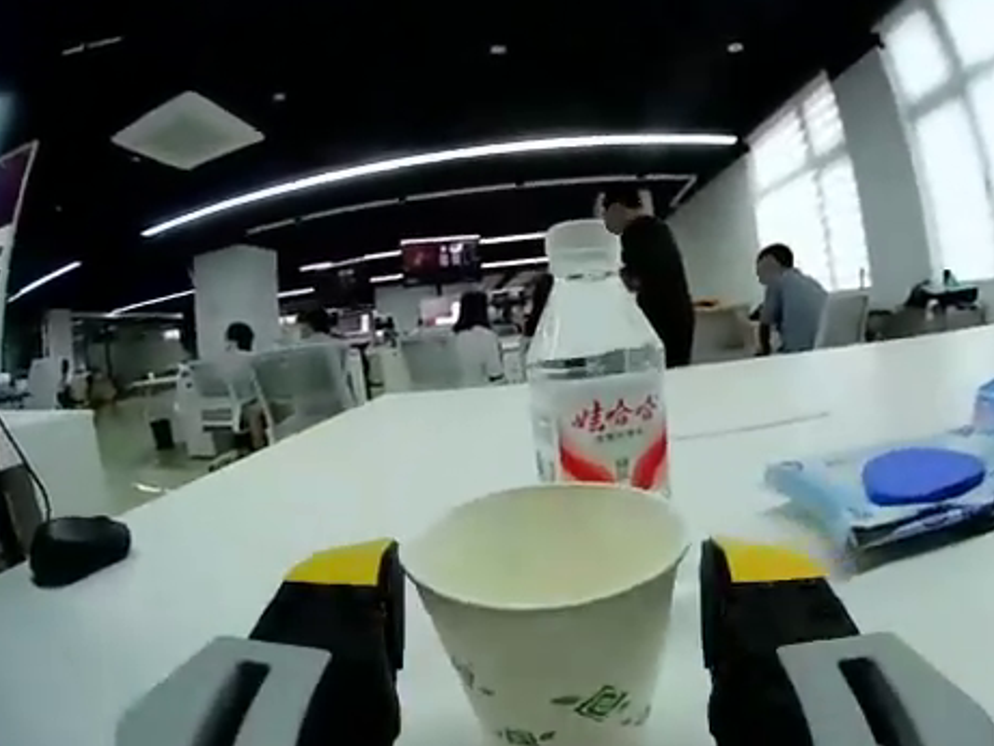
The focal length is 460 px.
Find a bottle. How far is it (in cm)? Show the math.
Location: (594, 363)
Edges: (526, 361), (662, 354)
Size in pixels = √((662 − 526)² + (361 − 354)²) = 136 px
Actual size ≈ 5.5 cm
Depth = focal length × actual size / size in pixels = 460 × 5.5 / 136 = 18.6 cm
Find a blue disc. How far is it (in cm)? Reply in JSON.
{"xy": [908, 475], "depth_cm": 22.9}
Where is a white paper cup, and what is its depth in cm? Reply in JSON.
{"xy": [568, 639], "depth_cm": 7.8}
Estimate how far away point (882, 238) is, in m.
2.745
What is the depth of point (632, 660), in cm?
8.3
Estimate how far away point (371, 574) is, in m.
0.083
